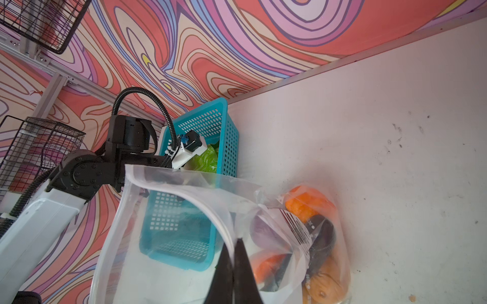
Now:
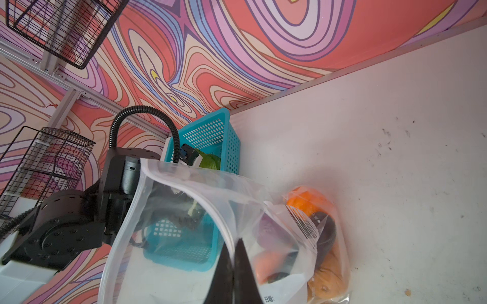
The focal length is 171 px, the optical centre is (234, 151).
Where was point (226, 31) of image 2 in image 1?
[224, 11]
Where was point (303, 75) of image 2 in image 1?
[308, 61]
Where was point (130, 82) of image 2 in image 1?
[120, 67]
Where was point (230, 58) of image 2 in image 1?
[229, 42]
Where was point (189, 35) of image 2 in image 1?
[182, 14]
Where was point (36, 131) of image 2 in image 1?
[21, 121]
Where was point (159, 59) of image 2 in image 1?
[150, 42]
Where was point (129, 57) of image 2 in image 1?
[117, 39]
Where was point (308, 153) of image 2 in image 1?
[311, 148]
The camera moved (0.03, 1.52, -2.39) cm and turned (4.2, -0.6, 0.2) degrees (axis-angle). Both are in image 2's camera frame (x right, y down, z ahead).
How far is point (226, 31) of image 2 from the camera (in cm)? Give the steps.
Same point in image 1: (224, 11)
Lens distortion: small, but non-square pixels can throw off triangulation
Depth ≈ 40.5 cm
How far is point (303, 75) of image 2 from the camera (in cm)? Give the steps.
Same point in image 1: (308, 61)
Lens distortion: small, but non-square pixels can throw off triangulation
Depth ≈ 46.3 cm
